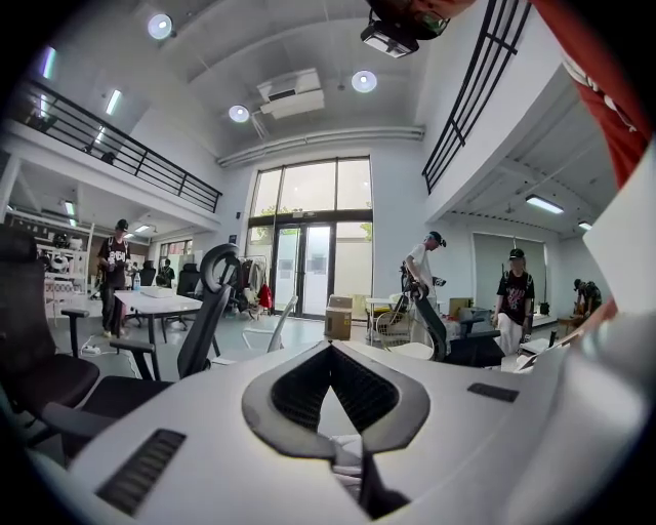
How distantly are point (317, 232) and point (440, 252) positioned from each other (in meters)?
3.056

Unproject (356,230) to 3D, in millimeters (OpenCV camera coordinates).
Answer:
(710, -884, 3824)

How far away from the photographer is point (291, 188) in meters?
4.282

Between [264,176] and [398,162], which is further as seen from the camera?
[264,176]

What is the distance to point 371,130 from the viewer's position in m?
3.216

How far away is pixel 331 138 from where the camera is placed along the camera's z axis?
139.10 inches

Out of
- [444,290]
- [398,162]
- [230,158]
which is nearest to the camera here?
[444,290]

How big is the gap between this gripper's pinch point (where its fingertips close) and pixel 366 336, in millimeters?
3271

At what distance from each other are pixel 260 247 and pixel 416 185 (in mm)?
4571

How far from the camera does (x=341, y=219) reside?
3847mm

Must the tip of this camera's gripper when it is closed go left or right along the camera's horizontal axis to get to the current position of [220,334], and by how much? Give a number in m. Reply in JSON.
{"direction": "left", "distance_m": 2.048}

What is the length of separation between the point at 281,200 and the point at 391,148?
3.517 m

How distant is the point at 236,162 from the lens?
4.194 metres

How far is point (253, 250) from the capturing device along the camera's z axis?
14.228 feet

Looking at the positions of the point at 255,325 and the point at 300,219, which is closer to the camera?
the point at 255,325

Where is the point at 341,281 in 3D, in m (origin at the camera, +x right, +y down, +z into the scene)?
(0.339, 0.406, 3.792)

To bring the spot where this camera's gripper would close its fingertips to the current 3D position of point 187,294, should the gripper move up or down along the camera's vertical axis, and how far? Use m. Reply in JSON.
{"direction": "down", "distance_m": 0.498}

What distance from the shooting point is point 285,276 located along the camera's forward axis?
408.5 cm

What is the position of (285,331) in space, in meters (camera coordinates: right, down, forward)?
(-0.871, 1.364, 2.964)

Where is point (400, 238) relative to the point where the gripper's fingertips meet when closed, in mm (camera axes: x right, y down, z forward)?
(1664, -673, 3263)

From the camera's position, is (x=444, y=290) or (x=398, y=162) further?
(x=398, y=162)

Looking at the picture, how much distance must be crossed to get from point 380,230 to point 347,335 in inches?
96.17

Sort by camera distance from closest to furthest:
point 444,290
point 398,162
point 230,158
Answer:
point 444,290, point 398,162, point 230,158

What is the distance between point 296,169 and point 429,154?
377.0cm

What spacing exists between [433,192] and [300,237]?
131.65 inches

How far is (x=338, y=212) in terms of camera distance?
3.872m

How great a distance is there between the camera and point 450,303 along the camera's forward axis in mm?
2893
